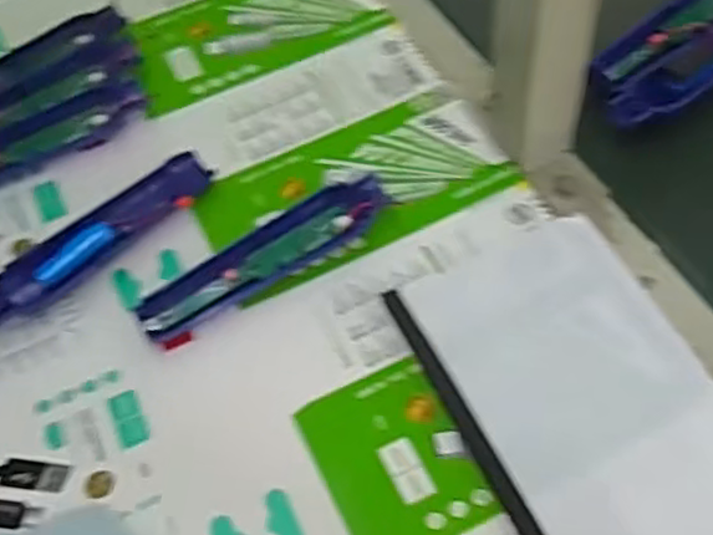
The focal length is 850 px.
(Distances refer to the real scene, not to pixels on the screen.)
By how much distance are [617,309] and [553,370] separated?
54mm

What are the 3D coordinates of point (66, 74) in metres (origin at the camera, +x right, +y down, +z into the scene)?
(-0.212, -0.141, 0.621)

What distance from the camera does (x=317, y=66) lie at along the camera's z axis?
0.626 metres

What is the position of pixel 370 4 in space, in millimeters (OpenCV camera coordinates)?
(11, -207, 666)

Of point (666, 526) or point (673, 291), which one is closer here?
point (666, 526)

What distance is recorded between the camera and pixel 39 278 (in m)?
0.521

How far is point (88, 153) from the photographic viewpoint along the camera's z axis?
595mm

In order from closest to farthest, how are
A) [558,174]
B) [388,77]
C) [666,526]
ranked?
1. [666,526]
2. [558,174]
3. [388,77]

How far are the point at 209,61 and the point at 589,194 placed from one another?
297mm

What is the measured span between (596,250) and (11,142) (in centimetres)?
39.9

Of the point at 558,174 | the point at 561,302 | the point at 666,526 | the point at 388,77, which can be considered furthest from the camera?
the point at 388,77

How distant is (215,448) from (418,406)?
0.114m

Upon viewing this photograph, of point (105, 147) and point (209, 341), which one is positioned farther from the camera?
point (105, 147)

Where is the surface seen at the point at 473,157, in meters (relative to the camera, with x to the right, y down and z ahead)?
(0.079, -0.074, 0.569)

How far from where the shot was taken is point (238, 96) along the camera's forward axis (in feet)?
2.021

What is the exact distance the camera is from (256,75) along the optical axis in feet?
2.060

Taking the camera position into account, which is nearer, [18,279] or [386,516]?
[386,516]

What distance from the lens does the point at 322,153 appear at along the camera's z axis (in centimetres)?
57.7

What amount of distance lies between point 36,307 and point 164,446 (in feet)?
0.419

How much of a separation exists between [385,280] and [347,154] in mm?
107

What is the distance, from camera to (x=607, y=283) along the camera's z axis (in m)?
0.501

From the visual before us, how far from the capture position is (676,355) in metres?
0.474

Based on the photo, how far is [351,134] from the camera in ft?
1.917
